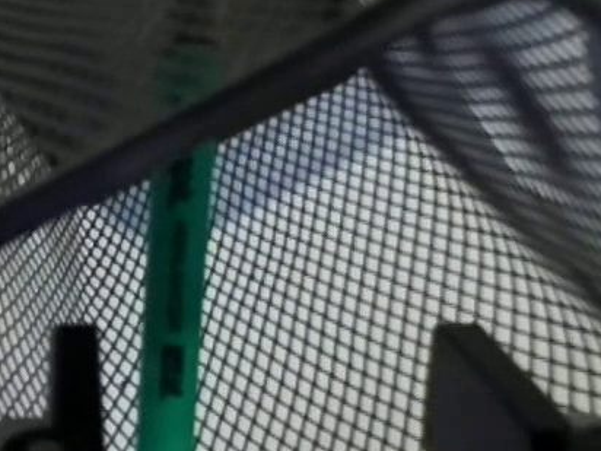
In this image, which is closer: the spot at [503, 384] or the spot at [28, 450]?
The spot at [28, 450].
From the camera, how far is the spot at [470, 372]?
15.6 cm.
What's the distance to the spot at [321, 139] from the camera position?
25.1 cm.
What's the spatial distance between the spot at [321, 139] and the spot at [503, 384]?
11.2 cm.
